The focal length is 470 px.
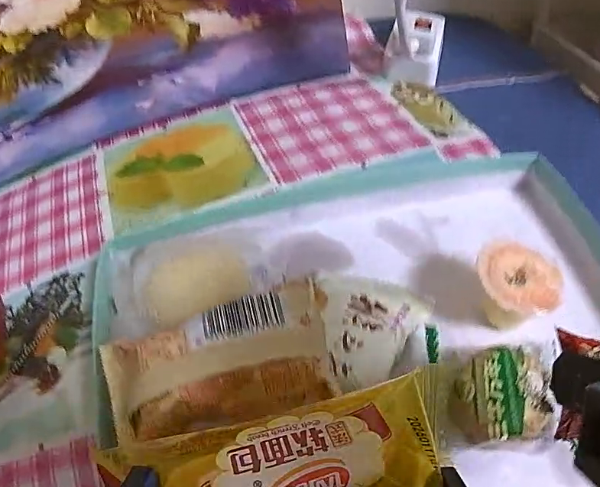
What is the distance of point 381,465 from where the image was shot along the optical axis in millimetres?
99

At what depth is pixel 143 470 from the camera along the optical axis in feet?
0.311

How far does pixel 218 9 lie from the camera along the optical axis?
36.6cm

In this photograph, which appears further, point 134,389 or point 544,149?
point 544,149

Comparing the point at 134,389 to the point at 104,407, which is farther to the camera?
the point at 104,407

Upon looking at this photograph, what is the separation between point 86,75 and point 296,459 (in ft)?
1.220

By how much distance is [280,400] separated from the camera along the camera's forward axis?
164 millimetres

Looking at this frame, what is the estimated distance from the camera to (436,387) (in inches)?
8.26

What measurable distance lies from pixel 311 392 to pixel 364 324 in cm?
6.9

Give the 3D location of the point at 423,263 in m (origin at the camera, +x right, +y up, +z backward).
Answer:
(0.074, -0.010, -0.277)

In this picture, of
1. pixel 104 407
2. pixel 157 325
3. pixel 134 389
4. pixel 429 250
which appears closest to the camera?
pixel 134 389

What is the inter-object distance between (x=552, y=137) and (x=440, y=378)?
273 millimetres

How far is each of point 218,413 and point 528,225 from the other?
243 millimetres

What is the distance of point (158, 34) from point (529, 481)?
41.2cm

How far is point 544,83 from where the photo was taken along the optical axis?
0.431 meters

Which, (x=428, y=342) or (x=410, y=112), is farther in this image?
(x=410, y=112)

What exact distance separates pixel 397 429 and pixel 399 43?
0.377m

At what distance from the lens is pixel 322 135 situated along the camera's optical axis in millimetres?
368

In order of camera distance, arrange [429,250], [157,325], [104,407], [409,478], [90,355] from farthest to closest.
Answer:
[429,250], [90,355], [157,325], [104,407], [409,478]

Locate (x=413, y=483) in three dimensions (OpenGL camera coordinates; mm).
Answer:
(27, -55, -97)

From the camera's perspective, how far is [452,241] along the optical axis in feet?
0.942

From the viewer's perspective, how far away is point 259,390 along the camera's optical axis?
0.539ft

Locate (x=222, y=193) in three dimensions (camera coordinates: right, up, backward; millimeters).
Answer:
(-54, 36, -329)
